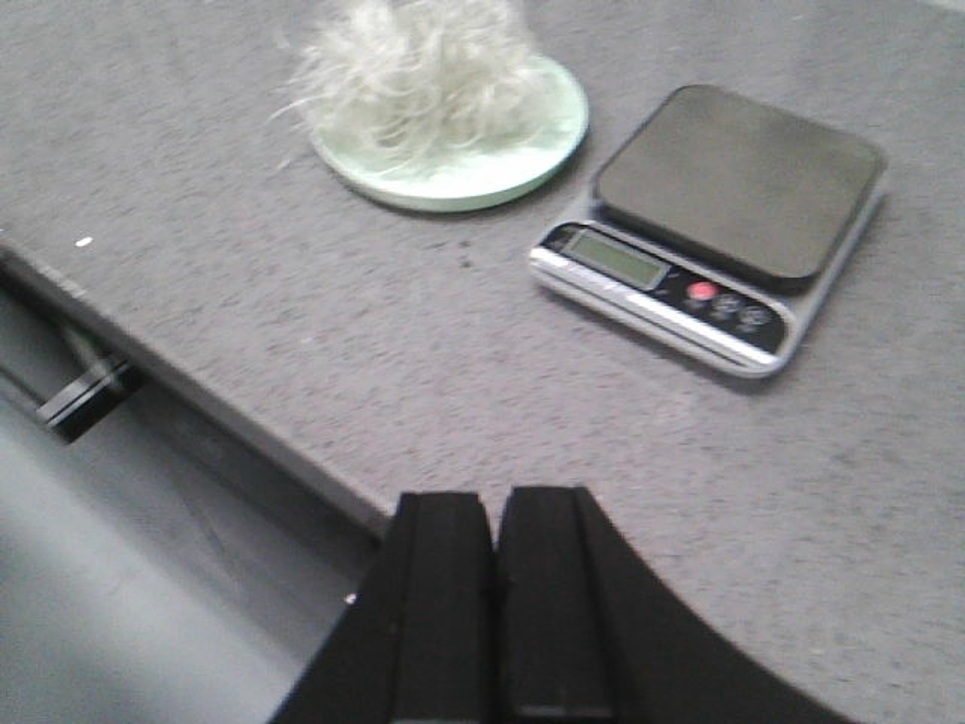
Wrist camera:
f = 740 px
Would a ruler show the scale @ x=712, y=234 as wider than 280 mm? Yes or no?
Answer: no
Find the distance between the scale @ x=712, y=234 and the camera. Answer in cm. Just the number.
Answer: 40.4
